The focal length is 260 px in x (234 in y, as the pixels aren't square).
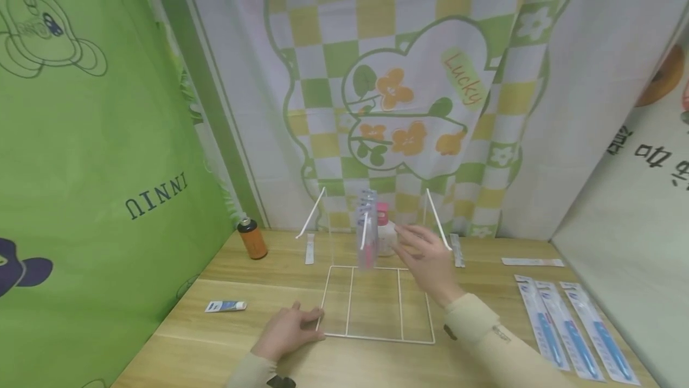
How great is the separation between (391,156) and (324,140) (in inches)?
7.01

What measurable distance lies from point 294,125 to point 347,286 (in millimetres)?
481

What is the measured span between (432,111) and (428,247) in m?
0.336

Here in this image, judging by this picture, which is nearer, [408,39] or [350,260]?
[408,39]

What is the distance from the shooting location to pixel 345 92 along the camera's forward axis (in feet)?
1.922

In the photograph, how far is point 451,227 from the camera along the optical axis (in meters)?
0.819

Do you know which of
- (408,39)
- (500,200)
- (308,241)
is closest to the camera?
(408,39)

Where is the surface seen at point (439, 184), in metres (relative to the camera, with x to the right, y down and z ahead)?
(0.245, -0.028, 0.679)

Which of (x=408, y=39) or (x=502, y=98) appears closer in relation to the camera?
(x=408, y=39)

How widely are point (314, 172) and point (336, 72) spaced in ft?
0.940

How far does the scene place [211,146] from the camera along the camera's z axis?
2.491 feet

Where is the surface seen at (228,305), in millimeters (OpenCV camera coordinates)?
(-292, 311, 655)

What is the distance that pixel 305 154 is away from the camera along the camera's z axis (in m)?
0.701

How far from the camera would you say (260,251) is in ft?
2.587

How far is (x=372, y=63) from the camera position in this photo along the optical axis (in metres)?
0.543

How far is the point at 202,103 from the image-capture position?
680 mm

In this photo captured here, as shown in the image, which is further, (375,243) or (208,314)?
(208,314)

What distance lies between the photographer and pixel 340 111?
0.616 m

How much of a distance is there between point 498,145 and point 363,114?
0.324 m

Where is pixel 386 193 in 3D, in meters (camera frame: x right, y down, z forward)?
(0.120, -0.002, 0.760)

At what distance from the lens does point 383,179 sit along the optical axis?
72.4 centimetres

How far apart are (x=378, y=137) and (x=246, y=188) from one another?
0.467 metres

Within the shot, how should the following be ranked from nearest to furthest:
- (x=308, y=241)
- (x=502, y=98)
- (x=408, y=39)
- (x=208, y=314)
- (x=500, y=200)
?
(x=408, y=39) < (x=502, y=98) < (x=208, y=314) < (x=500, y=200) < (x=308, y=241)
